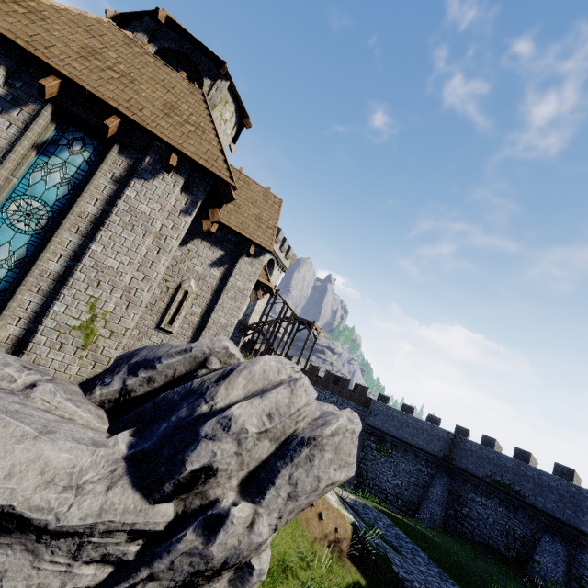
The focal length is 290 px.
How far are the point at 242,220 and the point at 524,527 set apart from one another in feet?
97.3

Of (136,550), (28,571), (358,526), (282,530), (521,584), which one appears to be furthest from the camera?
(521,584)

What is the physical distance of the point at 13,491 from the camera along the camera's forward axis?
391 cm

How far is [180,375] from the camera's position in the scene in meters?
6.91

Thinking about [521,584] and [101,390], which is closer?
[101,390]

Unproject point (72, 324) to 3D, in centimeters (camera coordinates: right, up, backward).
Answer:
(-479, -66, -635)

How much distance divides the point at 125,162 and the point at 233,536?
8.33m

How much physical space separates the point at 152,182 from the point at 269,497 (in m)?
7.41

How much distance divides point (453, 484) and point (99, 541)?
31417 millimetres

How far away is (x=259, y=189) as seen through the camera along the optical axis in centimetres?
1322

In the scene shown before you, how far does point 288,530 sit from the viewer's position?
9.71 metres

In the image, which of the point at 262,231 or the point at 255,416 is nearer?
the point at 255,416

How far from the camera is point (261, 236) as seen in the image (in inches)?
452

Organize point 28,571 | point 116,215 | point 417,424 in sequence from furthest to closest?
point 417,424, point 116,215, point 28,571

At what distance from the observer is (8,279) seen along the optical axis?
622 centimetres

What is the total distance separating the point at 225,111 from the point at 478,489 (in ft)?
109

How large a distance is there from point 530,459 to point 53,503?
115 feet

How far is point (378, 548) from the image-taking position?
11562 mm

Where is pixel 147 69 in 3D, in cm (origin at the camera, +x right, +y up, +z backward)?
(-414, 634, -830)

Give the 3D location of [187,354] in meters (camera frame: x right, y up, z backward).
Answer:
(-2.44, -1.39, -6.77)

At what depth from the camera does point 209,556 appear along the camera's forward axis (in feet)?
17.0

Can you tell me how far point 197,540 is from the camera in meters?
5.14
